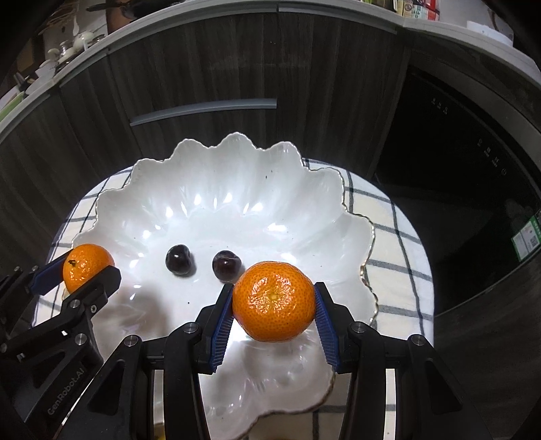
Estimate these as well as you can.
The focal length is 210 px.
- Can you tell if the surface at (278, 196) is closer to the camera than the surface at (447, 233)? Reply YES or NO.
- YES
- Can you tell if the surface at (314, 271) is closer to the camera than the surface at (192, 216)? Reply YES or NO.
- YES
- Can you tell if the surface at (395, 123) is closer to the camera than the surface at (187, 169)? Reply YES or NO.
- NO
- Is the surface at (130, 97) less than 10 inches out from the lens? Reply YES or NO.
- NO
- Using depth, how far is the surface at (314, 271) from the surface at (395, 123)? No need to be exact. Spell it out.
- twenty-six inches
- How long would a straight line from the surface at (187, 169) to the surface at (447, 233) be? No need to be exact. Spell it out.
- forty-two inches
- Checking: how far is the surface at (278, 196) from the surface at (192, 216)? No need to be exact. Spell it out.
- four inches
